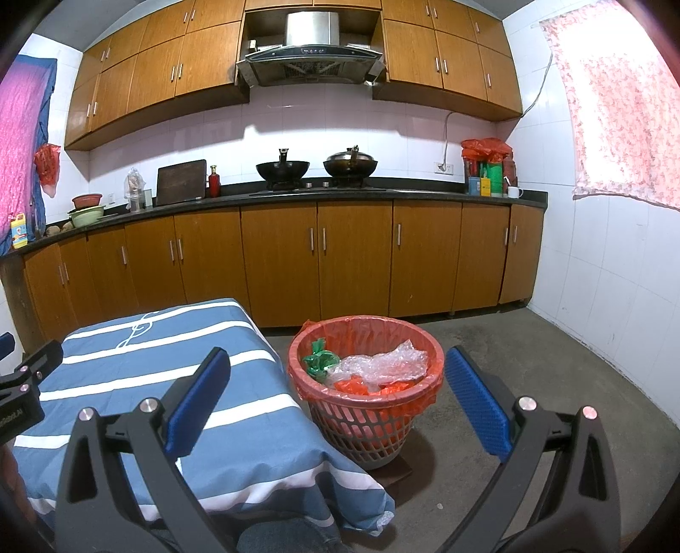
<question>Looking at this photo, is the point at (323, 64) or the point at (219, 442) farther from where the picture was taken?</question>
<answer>The point at (323, 64) is the more distant one.</answer>
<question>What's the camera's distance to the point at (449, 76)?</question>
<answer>Maybe 1.22 m.</answer>
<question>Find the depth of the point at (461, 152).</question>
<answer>1.73 m from the camera.</answer>
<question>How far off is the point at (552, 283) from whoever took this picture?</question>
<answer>About 1.33 m.</answer>
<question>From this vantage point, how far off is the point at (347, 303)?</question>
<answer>1.40 m from the camera.</answer>
